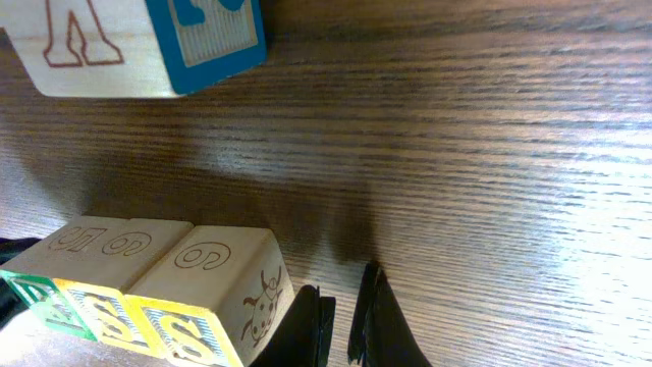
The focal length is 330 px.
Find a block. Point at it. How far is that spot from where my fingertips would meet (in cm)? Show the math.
Where the fingertips would meet: pixel (322, 304), depth ≈ 9.5 cm
Block: pixel (214, 296), depth ≈ 7.8 cm
Forward = object depth - fingertip depth = 7.8 - 9.5 = -1.7 cm
Right of the fingertips ≈ -2.6 cm
Down from the fingertips ≈ -0.8 cm
Total distance = √(forward² + right² + down²) = √((-1.7)² + (-2.6)² + (-0.8)²) = 3.2 cm
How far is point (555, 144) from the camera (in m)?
0.062
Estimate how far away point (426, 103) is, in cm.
6.7
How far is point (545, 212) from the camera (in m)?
0.070
